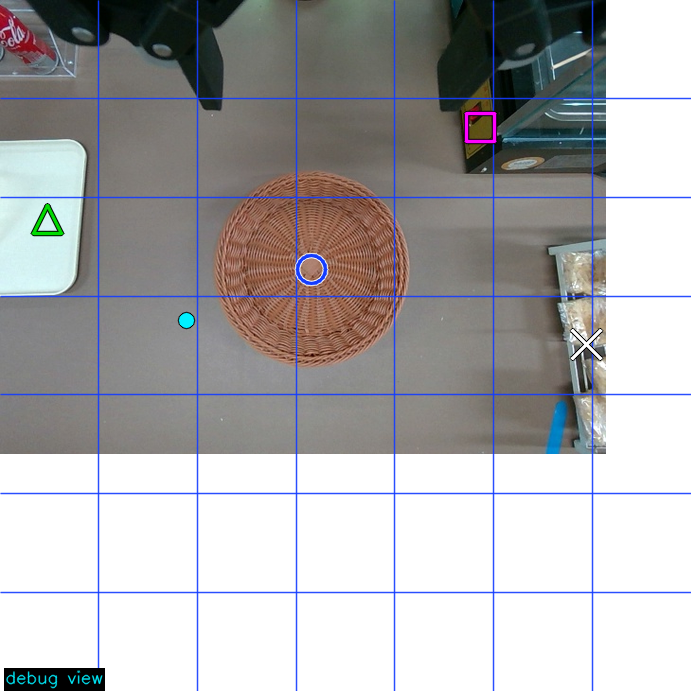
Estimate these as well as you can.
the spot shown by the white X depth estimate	564mm
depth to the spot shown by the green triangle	612mm
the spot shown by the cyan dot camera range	589mm
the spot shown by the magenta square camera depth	596mm
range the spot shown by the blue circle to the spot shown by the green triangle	450mm
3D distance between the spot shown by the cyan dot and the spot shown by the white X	625mm
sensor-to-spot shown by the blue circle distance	592mm
